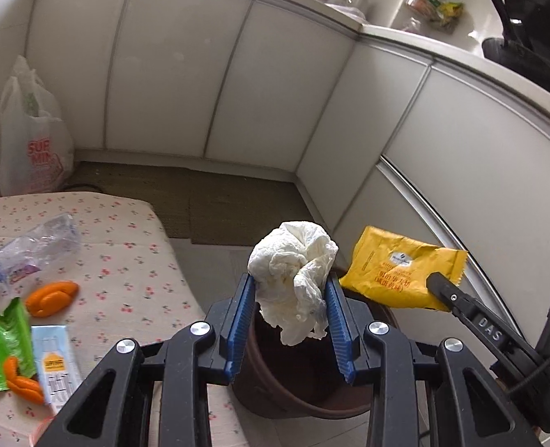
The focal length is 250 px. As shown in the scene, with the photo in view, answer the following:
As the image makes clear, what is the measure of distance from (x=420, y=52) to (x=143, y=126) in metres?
0.901

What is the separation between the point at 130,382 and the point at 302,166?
1039mm

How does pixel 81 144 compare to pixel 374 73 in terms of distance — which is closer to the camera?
pixel 374 73

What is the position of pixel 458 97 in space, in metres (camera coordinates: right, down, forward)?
(0.403, -0.281, 0.399)

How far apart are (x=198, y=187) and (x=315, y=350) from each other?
0.692 m

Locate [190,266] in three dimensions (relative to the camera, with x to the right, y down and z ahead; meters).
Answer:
(-0.231, 0.117, 0.662)

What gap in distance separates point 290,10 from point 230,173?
2.222ft

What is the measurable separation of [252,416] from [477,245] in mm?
574

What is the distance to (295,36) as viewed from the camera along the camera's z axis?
670 mm

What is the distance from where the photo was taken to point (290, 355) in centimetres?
54.0

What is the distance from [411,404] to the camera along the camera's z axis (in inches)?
1.64

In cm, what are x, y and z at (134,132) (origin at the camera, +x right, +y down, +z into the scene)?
(-50.2, -32.1, 76.1)

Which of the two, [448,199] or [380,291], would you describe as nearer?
[380,291]

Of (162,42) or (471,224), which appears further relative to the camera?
(162,42)

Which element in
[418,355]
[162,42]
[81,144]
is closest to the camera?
[418,355]

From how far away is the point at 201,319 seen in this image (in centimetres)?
31.6

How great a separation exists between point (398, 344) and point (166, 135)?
0.932m

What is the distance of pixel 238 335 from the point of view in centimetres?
8.2

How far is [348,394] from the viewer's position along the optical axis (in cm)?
36.0

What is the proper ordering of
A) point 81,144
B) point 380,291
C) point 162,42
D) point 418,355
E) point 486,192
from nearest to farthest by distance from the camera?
point 418,355
point 380,291
point 486,192
point 162,42
point 81,144

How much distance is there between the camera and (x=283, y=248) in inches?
4.43

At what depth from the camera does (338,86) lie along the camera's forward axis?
81.8 centimetres

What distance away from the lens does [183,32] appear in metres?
0.572
